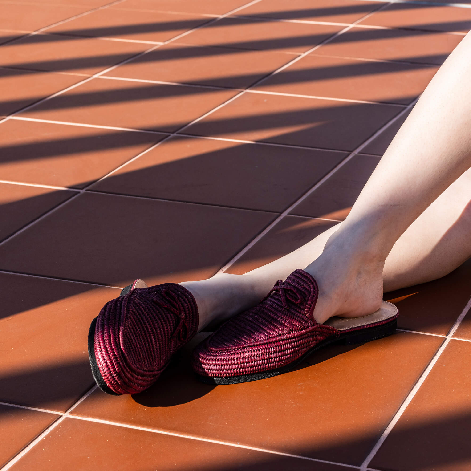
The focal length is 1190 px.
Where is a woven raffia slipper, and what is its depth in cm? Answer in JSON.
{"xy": [281, 334], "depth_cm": 140.2}
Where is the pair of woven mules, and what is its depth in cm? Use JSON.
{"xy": [229, 347], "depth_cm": 139.6}
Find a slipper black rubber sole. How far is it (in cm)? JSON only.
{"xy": [331, 339], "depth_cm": 146.0}
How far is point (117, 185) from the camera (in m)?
1.968
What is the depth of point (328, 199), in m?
1.916
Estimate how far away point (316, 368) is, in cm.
142.6
